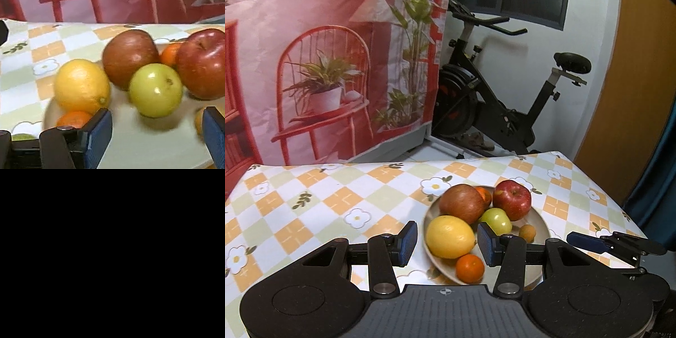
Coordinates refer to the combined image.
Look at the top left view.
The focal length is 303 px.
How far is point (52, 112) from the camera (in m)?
0.276
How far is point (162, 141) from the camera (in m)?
0.247
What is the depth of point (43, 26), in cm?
56.6
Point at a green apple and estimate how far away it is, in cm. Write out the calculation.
Pixel: (156, 90)
Edge pixels: (138, 70), (174, 111)
Size in pixels = sqrt((174 - 138)^2 + (111 - 70)^2) = 55 px
True size ≈ 4.8 cm
Distance from the camera = focal length * true size / size in pixels = 303 * 4.8 / 55 = 26.4 cm
